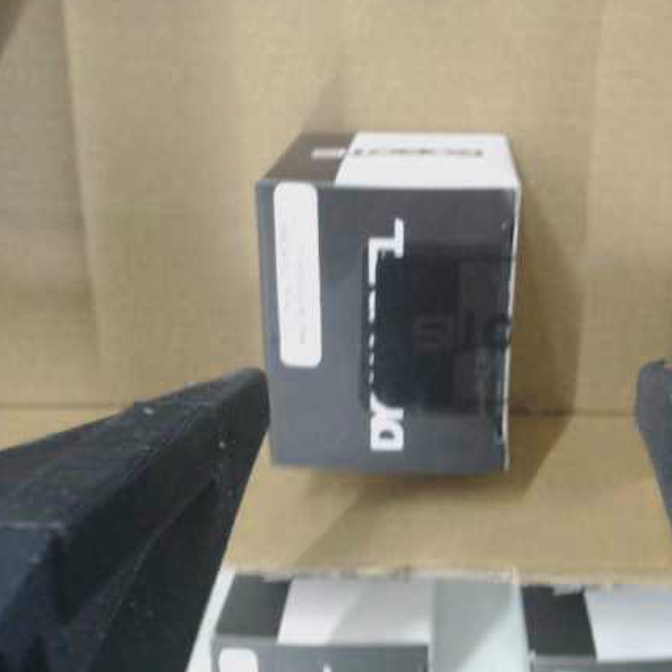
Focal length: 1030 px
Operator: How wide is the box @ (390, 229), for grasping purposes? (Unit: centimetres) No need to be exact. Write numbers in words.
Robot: Five centimetres.
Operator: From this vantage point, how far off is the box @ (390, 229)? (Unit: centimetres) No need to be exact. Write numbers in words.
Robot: Eighteen centimetres.
